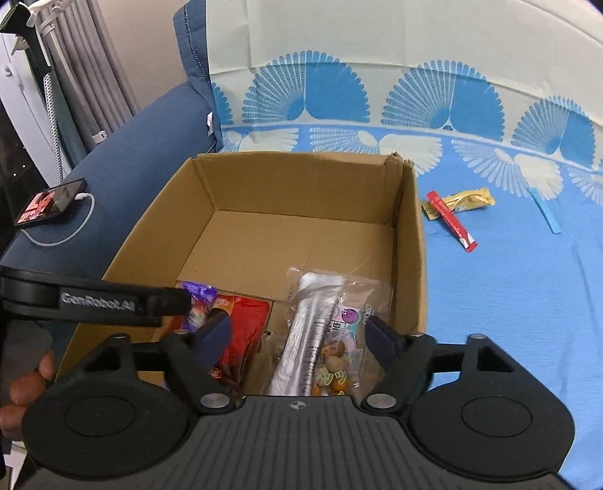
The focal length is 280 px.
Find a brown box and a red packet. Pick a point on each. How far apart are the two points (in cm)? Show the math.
Brown box: at (233, 220), depth ≈ 39.7 cm
Red packet: at (466, 239), depth ≈ 34.2 cm
Offset across the image ≈ 32.7 cm
Depth offset = 39.7 − 34.2 = 5.5 cm
Straight-line distance = √(offset across the image² + depth offset²) = √(32.7² + 5.5²) = 33.2 cm
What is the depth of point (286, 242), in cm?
36.1
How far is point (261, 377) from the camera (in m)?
0.252
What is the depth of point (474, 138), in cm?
47.2
